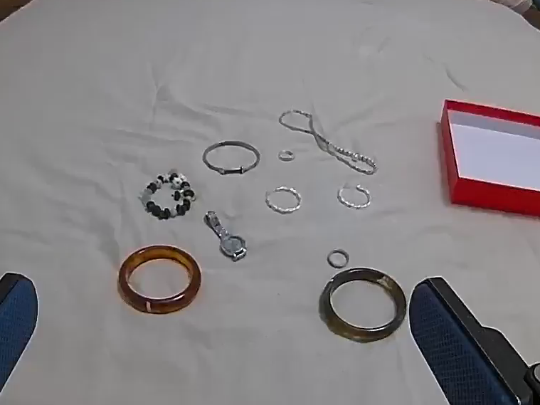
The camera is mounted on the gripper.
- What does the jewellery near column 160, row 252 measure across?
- Around 3.0 inches across.
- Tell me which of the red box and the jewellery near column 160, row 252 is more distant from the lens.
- The red box is further.
